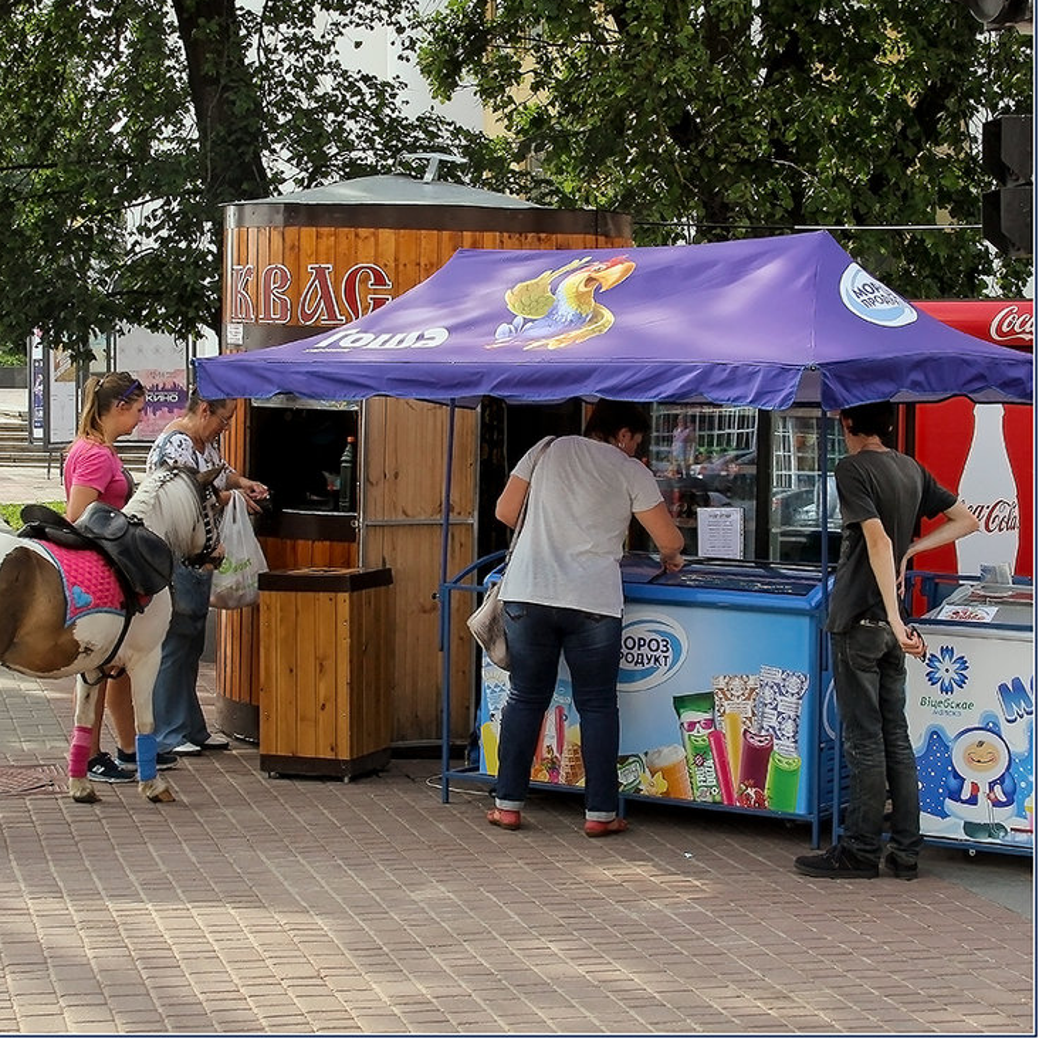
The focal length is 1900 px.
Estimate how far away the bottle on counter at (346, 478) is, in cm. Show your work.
Endpoints: (348, 435), (346, 512)
Actual span ≈ 39.2 cm
Span in pixels = √((348 - 346)² + (512 - 435)²) = 77 px
Depth = focal length × actual span / span in pixels = 1900 × 39.2 / 77 = 967.3 cm
